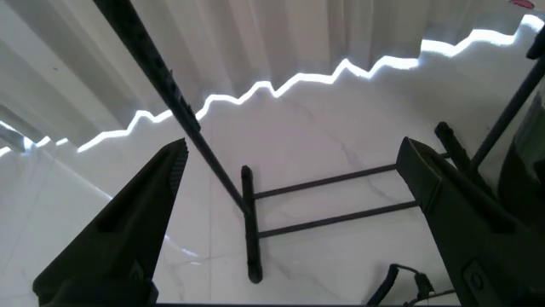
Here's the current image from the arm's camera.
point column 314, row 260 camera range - 0.814 meters
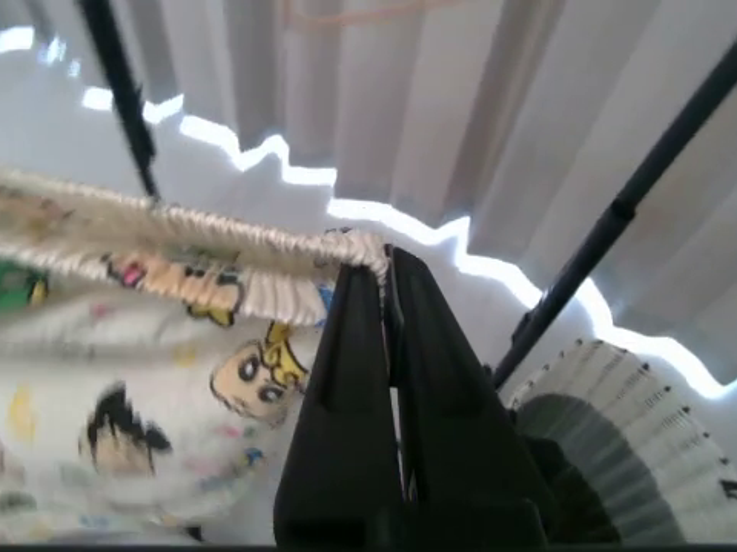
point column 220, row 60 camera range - 1.372 meters
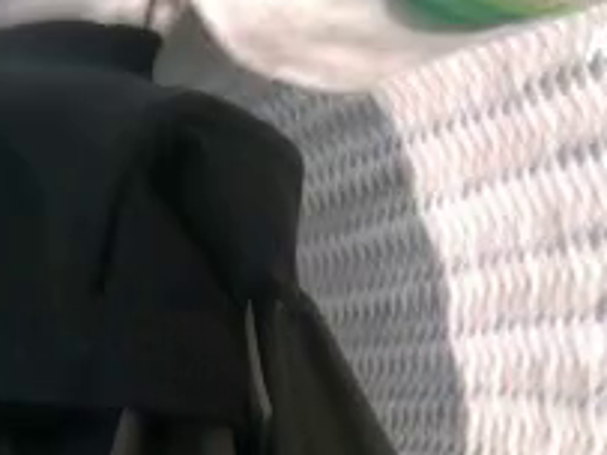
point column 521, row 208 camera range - 0.479 meters
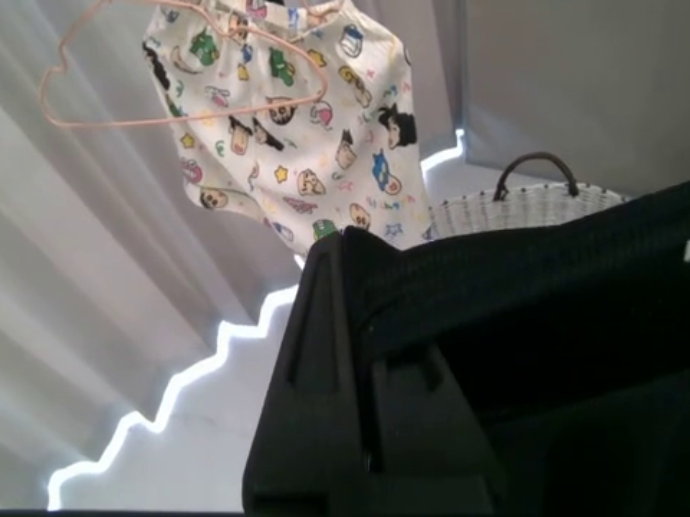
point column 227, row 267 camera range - 1.305 meters
